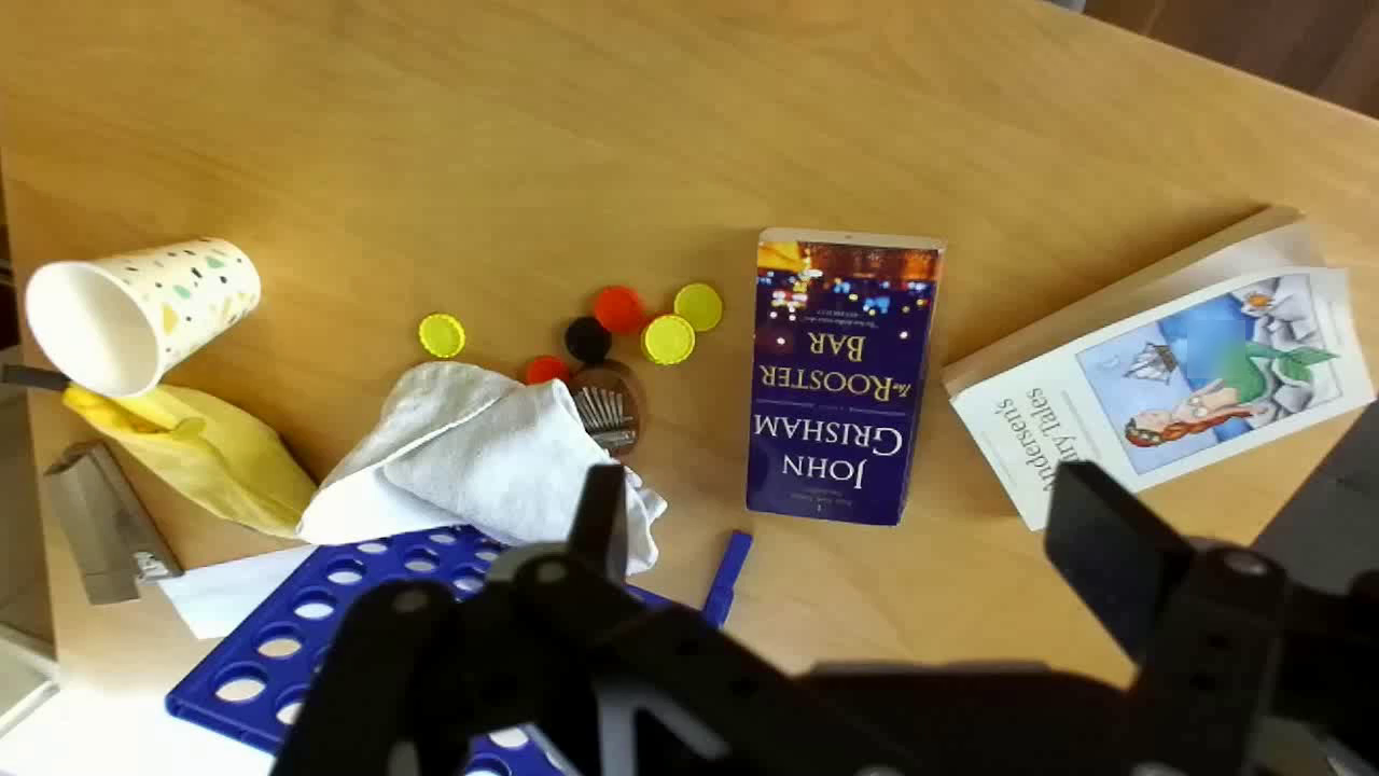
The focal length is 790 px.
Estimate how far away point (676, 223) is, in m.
0.50
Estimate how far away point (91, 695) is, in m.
0.86
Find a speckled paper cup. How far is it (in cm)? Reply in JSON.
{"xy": [206, 286], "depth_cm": 52.4}
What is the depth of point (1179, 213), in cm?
44.2
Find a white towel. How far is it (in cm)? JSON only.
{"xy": [485, 442], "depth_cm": 50.8}
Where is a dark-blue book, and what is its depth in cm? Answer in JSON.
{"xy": [846, 377], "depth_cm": 49.1}
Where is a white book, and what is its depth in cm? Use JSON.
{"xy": [1169, 389], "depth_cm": 45.4}
